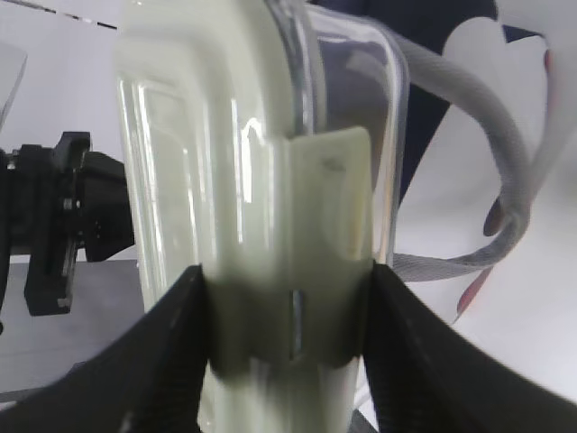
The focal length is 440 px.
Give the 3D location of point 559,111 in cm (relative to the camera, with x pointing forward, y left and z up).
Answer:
(31.1, -18.7, 6.2)

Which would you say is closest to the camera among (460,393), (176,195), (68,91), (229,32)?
(460,393)

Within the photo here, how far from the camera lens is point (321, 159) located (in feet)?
0.279

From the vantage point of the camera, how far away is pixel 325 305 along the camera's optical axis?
95mm

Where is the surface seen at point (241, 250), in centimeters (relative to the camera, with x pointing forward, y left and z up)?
(9.5, 1.1, -1.1)

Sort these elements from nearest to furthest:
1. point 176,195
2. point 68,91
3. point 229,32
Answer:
point 229,32 → point 176,195 → point 68,91

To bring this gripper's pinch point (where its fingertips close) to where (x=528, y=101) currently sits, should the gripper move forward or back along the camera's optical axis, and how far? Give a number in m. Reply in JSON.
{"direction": "forward", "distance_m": 0.190}

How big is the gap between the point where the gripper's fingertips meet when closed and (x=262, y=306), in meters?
0.026

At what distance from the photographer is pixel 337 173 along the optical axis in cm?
8.7

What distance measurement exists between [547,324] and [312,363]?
27.5cm

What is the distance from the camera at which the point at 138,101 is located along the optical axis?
0.132m

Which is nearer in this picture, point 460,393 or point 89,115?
point 460,393

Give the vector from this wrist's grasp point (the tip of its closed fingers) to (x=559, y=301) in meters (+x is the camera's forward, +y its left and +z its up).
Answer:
(0.182, -0.184, -0.044)

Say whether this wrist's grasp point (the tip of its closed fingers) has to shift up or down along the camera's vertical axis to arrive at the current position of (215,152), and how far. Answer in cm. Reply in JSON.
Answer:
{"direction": "up", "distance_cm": 3.6}

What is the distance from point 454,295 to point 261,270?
311 mm

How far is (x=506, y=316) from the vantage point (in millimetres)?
331

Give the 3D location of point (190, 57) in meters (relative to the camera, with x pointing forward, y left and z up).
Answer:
(0.099, 0.022, 0.032)

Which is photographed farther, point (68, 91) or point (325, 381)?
point (68, 91)

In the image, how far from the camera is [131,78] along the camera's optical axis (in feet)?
0.434

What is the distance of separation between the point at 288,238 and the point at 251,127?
2.3 centimetres

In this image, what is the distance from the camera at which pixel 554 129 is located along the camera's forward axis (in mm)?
312

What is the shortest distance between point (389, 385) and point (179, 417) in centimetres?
4.2

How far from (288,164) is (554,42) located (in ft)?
1.038

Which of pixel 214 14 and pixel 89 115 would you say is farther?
pixel 89 115

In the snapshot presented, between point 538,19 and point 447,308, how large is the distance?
232 mm

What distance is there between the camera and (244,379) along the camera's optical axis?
0.107 m

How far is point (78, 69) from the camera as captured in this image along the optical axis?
29.75 inches
